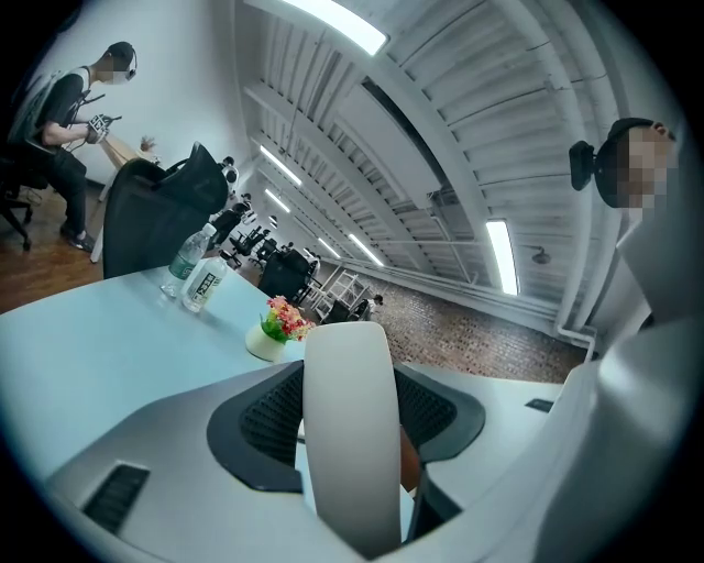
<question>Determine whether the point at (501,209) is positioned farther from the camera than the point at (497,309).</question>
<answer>No.</answer>
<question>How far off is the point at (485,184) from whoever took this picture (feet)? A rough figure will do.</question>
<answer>Approximately 5 ft.</answer>
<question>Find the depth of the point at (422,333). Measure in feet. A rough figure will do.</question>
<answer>Approximately 11 ft.</answer>
